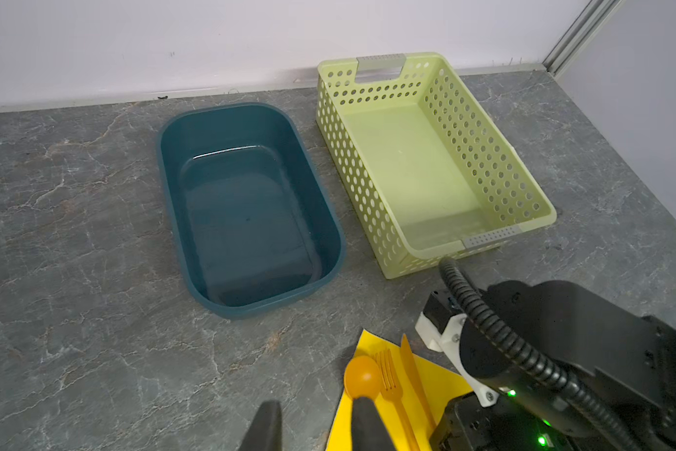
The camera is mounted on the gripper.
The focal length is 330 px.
The remaining forward travel before the fingers are even with the fork @ column 384, row 357 is 198 mm.
With respect to the fingers, the fork @ column 384, row 357 is located on the right.
